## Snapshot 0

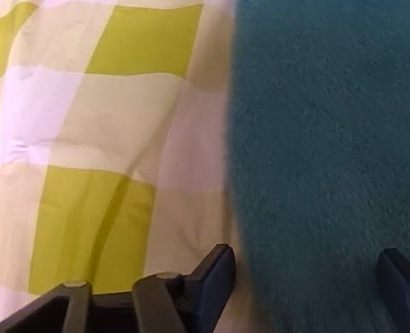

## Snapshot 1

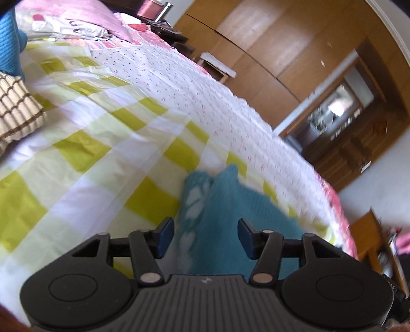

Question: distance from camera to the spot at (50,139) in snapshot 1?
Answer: The distance between the lens and the spot at (50,139) in snapshot 1 is 5.9 in.

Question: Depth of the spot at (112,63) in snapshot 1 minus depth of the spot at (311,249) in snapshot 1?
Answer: The spot at (112,63) in snapshot 1 is farther from the camera than the spot at (311,249) in snapshot 1 by 12.3 in.

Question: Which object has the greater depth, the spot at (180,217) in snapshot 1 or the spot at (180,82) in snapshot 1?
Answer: Comparing the spot at (180,217) in snapshot 1 with the spot at (180,82) in snapshot 1, the object at greater depth is the spot at (180,82) in snapshot 1.

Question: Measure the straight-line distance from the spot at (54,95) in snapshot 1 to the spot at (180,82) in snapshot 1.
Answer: The actual distance between the spot at (54,95) in snapshot 1 and the spot at (180,82) in snapshot 1 is close to 17.6 in.

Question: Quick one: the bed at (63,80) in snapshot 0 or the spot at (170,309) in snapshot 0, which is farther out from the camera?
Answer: Of the spot at (170,309) in snapshot 0 and the bed at (63,80) in snapshot 0, the one sitting further away is the bed at (63,80) in snapshot 0.

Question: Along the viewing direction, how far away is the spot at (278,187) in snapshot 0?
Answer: The distance from the camera to the spot at (278,187) in snapshot 0 is 6.2 in.

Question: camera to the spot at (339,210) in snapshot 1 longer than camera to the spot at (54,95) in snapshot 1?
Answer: yes

